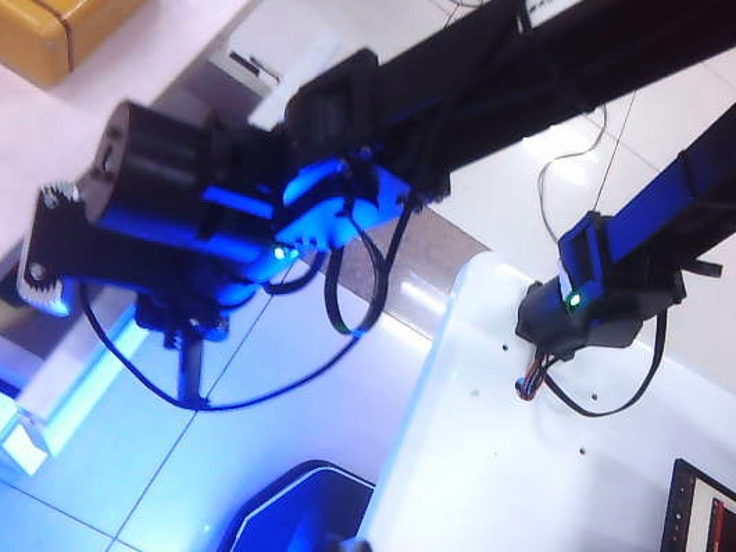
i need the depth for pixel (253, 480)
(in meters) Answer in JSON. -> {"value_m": 1.122}
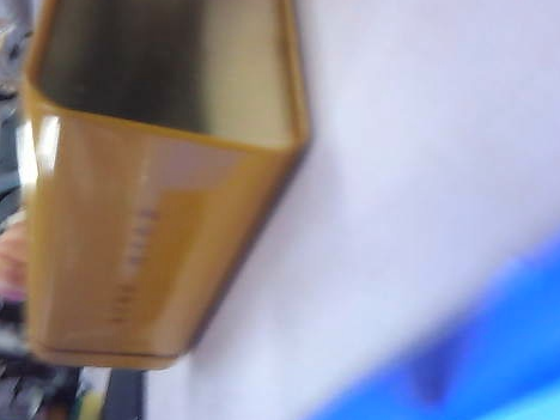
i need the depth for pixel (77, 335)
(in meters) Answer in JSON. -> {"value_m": 0.184}
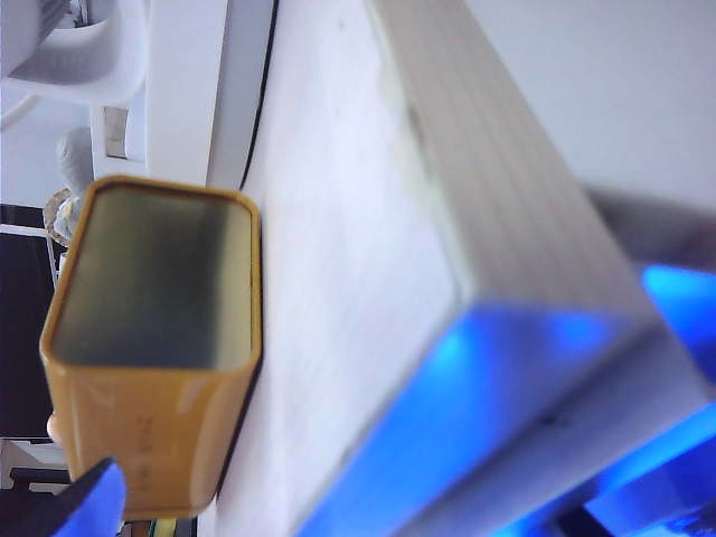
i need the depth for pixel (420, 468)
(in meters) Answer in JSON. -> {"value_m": 0.077}
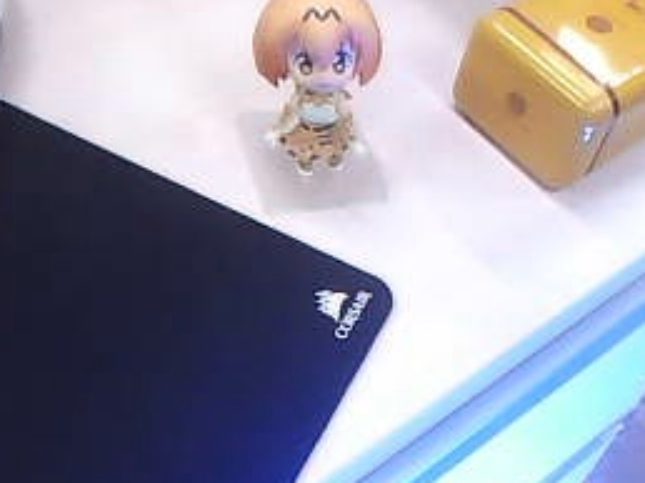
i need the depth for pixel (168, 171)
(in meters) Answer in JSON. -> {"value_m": 0.535}
